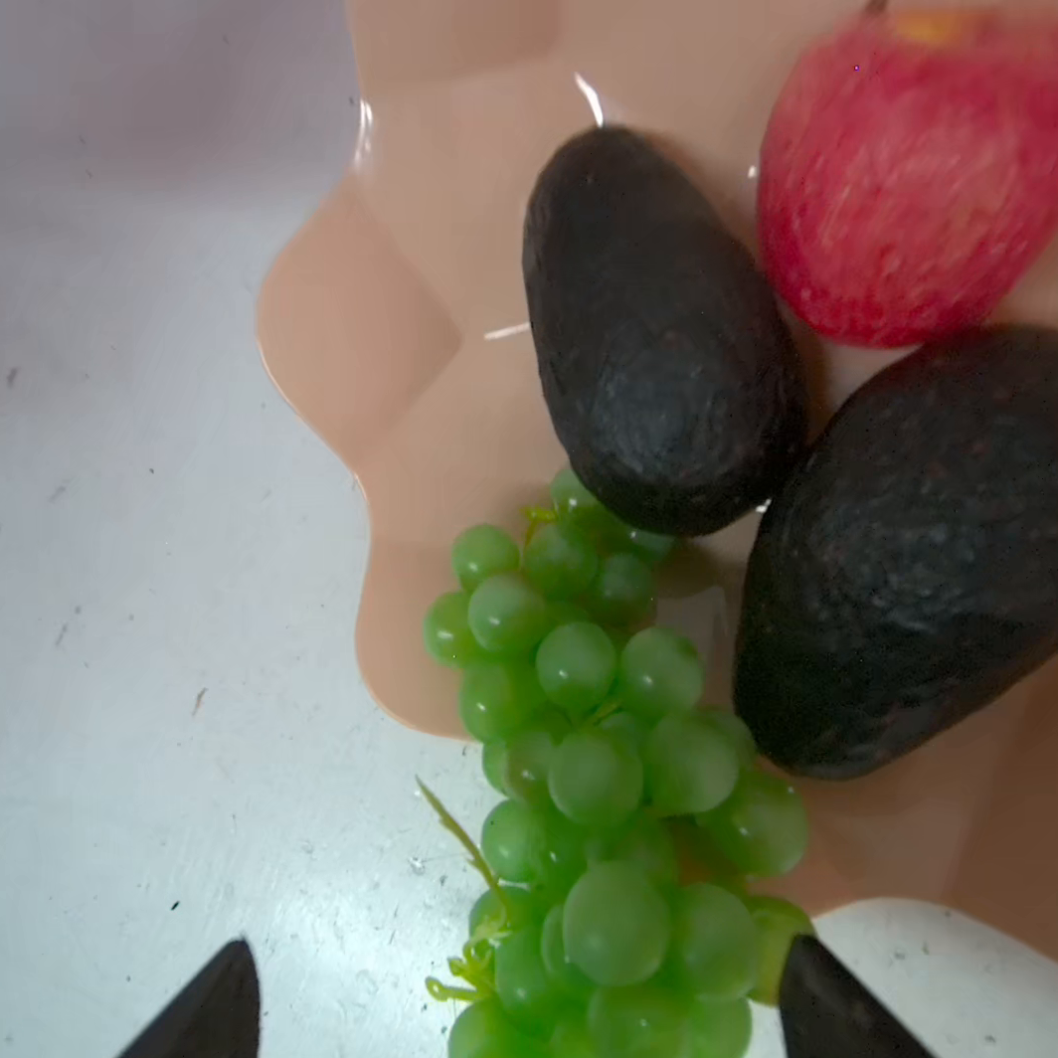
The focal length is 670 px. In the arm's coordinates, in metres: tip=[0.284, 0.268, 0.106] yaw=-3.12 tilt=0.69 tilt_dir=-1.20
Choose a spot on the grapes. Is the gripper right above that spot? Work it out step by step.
Grapes: at (605, 812)
Going straight down, the gripper lands at: (562, 895)
Offset right in the picture ~ 0.010 m
Offset up in the picture ~ 0.017 m
Picture right, in the arm's axes = (cos(yaw), sin(yaw)) = (cos(-3.12), sin(-3.12)) = (-1.000, -0.022)
Picture up, in the arm's axes = (-sin(yaw), cos(yaw)) = (0.022, -1.000)
Move = offset right * picture right + offset up * picture up = 0.010 * (-1.000, -0.022) + 0.017 * (0.022, -1.000) = (-0.010, -0.017) m
Goal = tip + move = (0.284, 0.268) + (-0.010, -0.017) = (0.274, 0.251) m
Length of the move = sqrt((-0.010)**2 + (-0.017)**2) = 0.01972 m
Lined up (within 0.02 m)? 0.01972 < 0.02, so yes
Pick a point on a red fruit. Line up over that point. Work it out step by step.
Red fruit: at (926, 175)
Going straight down, the gripper lands at: (562, 895)
Offset right in the picture ~ 0.068 m
Offset up in the picture ~ 0.115 m
Picture right, in the arm's axes = (cos(yaw), sin(yaw)) = (cos(-3.12), sin(-3.12)) = (-1.000, -0.022)
Picture up, in the arm's axes = (-sin(yaw), cos(yaw)) = (0.022, -1.000)
Move = offset right * picture right + offset up * picture up = 0.068 * (-1.000, -0.022) + 0.115 * (0.022, -1.000) = (-0.065, -0.116) m
Goal = tip + move = (0.284, 0.268) + (-0.065, -0.116) = (0.219, 0.152) m
Length of the move = sqrt((-0.065)**2 + (-0.116)**2) = 0.133 m
Lined up before the move (within 0.02 m)? 0.133 >= 0.02, so no
